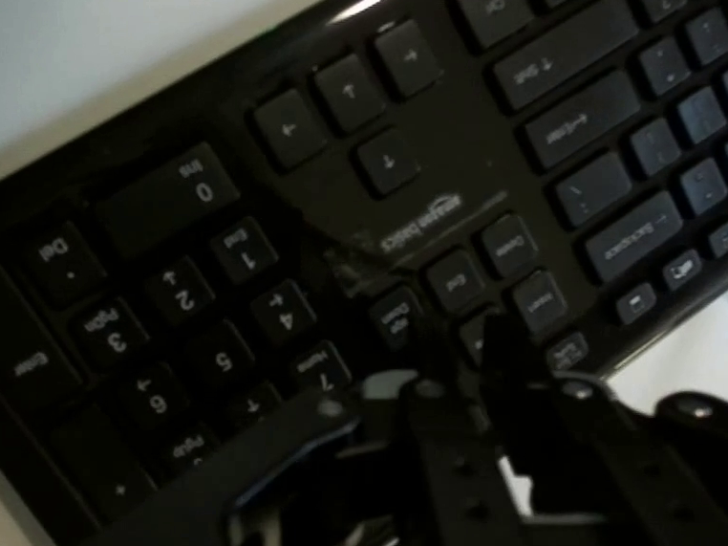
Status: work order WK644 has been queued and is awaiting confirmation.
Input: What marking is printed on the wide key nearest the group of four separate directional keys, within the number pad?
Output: 0 and Ins
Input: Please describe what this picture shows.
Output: A black keyboard lies upside down relative to the camera on a pale surface, with a dark mechanical gripper in the foreground.
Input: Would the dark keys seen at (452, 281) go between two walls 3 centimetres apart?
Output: Yep.
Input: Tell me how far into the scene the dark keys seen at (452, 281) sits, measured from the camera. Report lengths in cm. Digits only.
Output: 19.4
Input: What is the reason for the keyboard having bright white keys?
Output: Its keys are black, not white.
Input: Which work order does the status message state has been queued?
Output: WK644
